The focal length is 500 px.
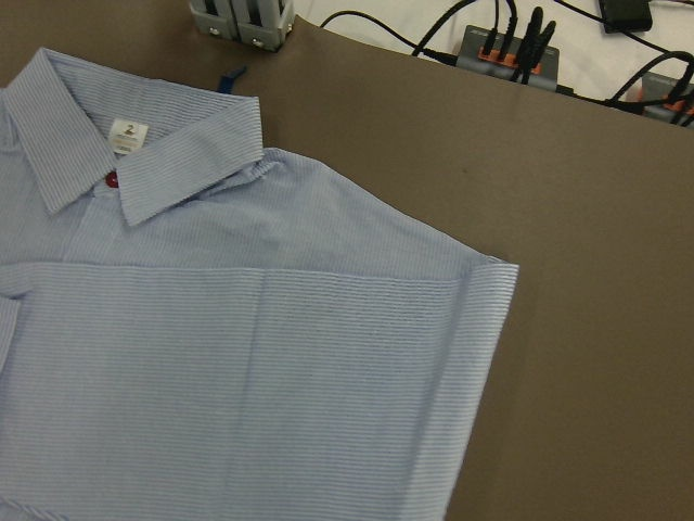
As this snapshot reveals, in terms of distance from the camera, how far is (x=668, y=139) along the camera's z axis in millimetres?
365

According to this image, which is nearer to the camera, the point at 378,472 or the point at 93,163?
the point at 378,472

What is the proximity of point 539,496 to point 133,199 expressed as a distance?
32.2cm

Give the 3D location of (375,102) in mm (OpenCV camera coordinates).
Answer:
(20, -114, 367)

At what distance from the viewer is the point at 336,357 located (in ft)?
1.056

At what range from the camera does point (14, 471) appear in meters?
0.299

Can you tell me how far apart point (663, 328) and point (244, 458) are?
284mm

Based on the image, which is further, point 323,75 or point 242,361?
point 323,75

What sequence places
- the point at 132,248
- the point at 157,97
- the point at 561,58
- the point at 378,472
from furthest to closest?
the point at 561,58, the point at 157,97, the point at 132,248, the point at 378,472

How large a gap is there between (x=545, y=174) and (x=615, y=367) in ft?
0.454

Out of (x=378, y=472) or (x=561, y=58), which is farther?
(x=561, y=58)

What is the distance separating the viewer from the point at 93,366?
0.317 m

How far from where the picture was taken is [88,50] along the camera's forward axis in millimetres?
371

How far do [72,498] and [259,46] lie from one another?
32.3 centimetres

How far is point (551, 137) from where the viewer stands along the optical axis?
1.193 feet

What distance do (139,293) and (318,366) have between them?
12.7 cm

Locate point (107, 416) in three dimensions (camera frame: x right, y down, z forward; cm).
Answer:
(-14.9, 9.8, 31.1)

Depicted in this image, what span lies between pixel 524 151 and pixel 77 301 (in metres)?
0.322

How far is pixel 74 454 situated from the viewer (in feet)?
0.999

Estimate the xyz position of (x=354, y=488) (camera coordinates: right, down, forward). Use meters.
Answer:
(0.003, 0.139, 0.303)

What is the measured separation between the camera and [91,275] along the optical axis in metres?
0.330

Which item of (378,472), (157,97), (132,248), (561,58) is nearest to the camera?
(378,472)

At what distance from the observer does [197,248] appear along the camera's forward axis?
0.337m
